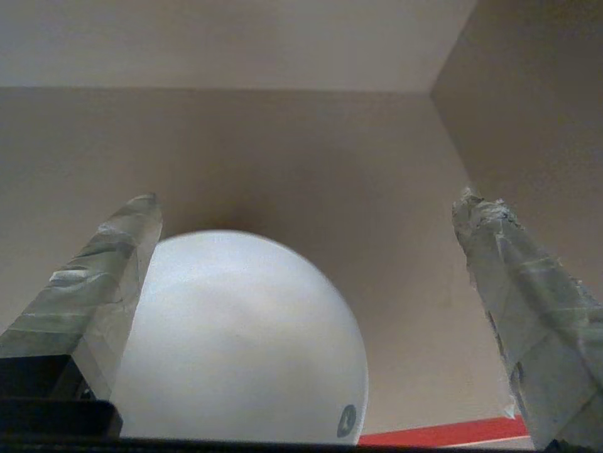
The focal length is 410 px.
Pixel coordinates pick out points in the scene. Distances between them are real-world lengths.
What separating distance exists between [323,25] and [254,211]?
6.05 inches

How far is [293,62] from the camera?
0.32 m

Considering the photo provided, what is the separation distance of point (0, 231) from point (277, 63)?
0.23m

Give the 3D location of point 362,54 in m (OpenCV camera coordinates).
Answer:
(0.048, -0.138, 0.327)

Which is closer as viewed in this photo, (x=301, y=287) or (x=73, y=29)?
(x=301, y=287)

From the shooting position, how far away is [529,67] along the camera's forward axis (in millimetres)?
249

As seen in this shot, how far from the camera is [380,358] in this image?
222 mm

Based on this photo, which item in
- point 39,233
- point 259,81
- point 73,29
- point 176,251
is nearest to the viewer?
point 176,251

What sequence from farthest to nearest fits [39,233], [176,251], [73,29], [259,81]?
1. [259,81]
2. [73,29]
3. [39,233]
4. [176,251]

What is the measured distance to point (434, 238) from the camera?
274 mm

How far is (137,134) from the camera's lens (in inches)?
11.19

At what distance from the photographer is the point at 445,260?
0.872ft

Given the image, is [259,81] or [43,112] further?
[259,81]

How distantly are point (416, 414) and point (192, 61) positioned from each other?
11.07 inches

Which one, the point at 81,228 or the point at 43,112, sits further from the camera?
the point at 43,112

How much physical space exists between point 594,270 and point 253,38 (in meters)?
0.26

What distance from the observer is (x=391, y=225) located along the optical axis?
0.27 metres

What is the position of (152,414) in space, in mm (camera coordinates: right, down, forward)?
(-68, 85, 177)

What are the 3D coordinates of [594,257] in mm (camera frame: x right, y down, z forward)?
(149, 16, 211)

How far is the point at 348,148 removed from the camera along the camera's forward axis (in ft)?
1.02

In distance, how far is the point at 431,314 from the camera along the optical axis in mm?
242

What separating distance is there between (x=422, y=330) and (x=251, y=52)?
0.768 feet

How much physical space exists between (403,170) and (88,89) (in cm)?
24.9
